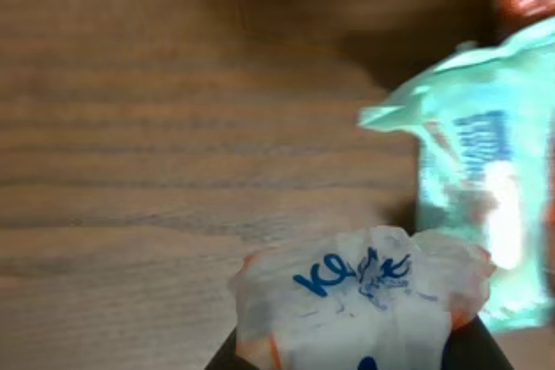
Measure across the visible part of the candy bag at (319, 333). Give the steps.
True size ≈ 2.8 cm
Edges: (236, 333), (448, 333)
Size in the image = 448 - 236 = 212 px
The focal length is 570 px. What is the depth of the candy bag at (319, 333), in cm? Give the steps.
Depth = focal length * true size / size in the image = 570 * 2.8 / 212 = 7.5 cm
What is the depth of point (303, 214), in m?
0.233
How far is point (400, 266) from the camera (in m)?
0.083
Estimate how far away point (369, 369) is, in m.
0.073
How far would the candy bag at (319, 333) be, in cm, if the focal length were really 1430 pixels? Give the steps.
Depth = focal length * true size / size in the image = 1430 * 2.8 / 212 = 18.9 cm
